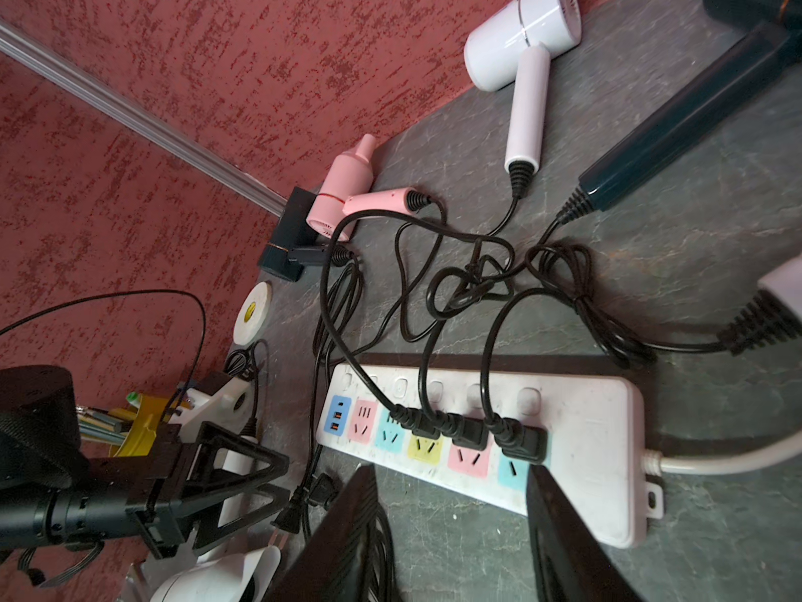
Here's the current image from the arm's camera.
Between the dark blow dryer and the white power strip, the end effector is closest to the white power strip.
